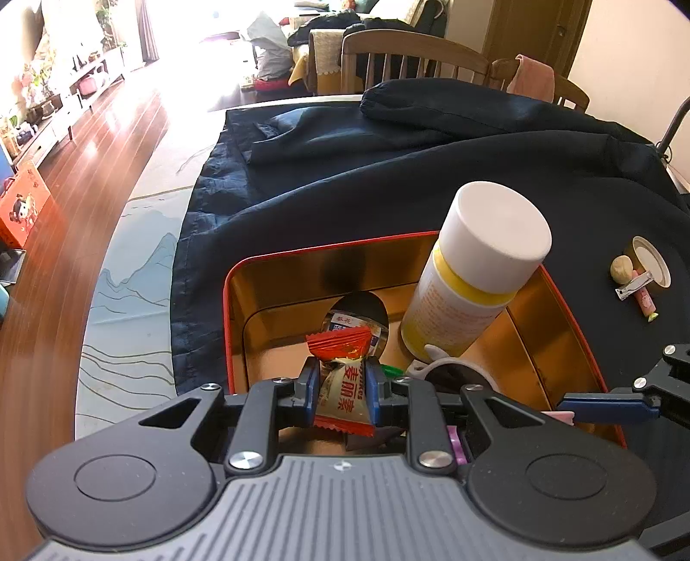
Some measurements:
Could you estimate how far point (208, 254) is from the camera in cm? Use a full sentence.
The depth of point (208, 254) is 22.0cm.

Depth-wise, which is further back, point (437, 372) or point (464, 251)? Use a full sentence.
Of point (437, 372) and point (464, 251), the more distant from the viewpoint is point (437, 372).

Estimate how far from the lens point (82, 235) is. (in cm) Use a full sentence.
From where the picture was taken, point (82, 235) is about 125.9cm away.

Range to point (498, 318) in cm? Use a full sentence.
From where the picture was taken, point (498, 318) is about 21.4cm away.

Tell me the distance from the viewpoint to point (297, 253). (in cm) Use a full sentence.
The camera sees point (297, 253) at a depth of 16.5cm.

